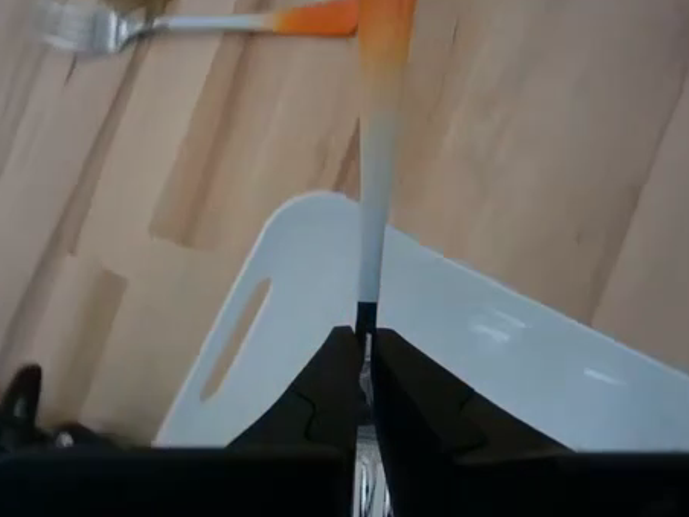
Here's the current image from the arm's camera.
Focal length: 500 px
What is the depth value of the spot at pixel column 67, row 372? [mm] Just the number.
274
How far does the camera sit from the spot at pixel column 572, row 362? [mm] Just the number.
231
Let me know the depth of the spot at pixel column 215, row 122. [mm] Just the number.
273
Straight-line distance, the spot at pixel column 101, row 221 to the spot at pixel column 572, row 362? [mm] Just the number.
260
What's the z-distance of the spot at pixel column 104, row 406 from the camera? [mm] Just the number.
269
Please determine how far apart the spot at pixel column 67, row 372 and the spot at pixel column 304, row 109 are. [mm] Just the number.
200
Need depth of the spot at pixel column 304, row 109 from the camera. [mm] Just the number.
265
